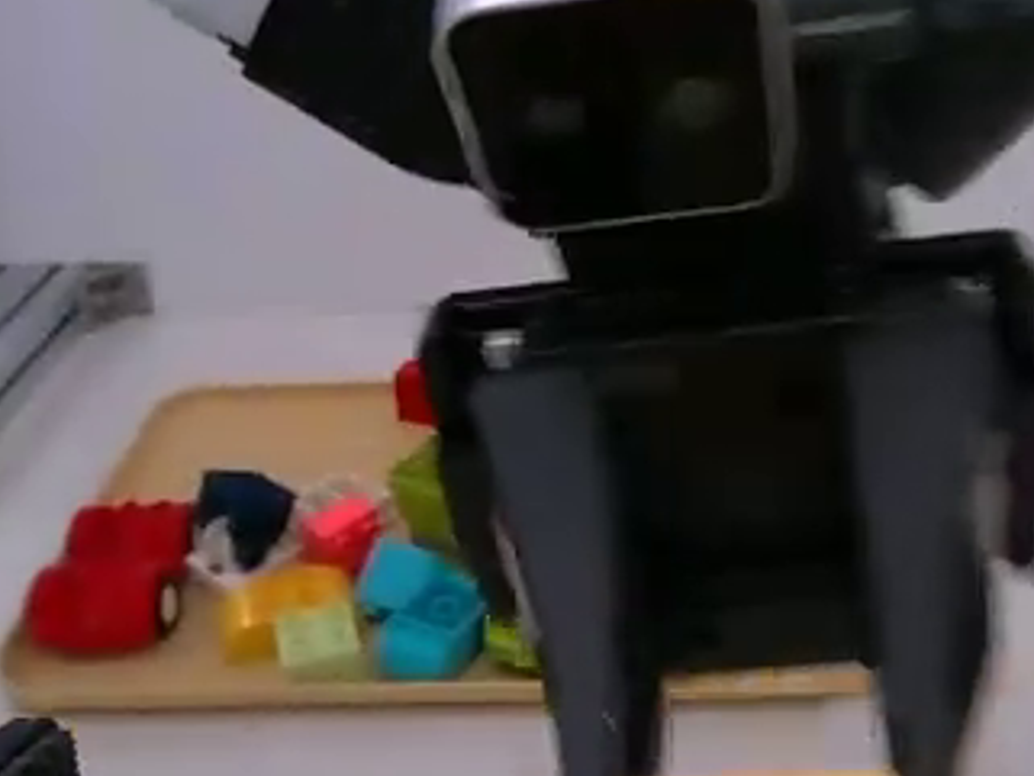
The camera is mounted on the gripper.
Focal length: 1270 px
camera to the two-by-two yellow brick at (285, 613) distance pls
approximately 55.0cm
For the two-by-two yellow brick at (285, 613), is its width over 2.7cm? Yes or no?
yes
